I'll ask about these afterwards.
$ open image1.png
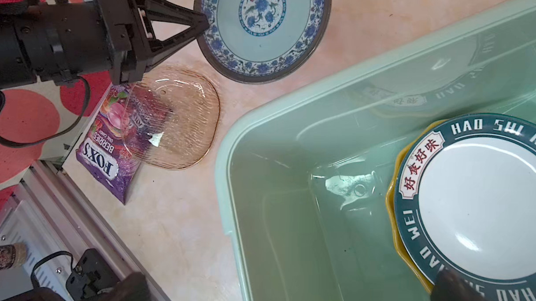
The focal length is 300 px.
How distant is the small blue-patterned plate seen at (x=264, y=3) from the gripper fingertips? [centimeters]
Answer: 27.7 centimetres.
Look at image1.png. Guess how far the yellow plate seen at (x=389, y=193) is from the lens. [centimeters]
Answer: 33.8 centimetres.
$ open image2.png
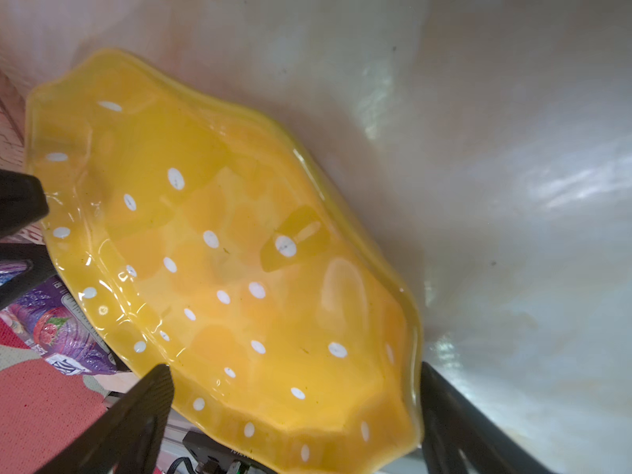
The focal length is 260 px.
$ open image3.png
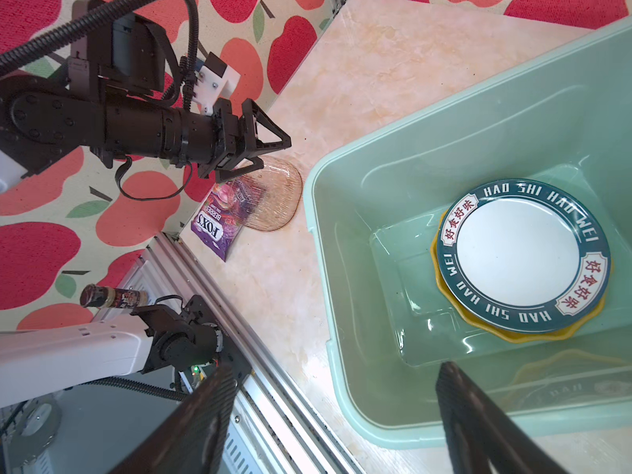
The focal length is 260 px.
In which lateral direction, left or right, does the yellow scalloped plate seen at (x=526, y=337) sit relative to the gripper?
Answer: Right.
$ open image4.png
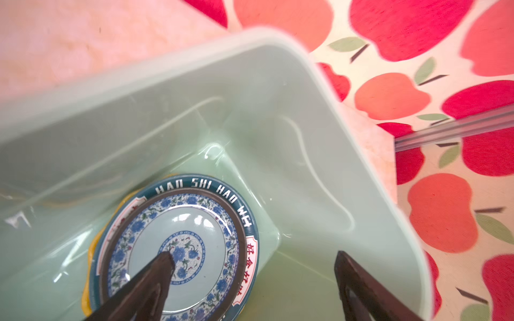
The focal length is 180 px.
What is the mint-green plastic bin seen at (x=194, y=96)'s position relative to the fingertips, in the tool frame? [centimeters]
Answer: Left 3.8 centimetres, up 6.7 centimetres, forward 6.5 centimetres.
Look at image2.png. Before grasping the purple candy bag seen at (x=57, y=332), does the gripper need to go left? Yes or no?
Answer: Yes.
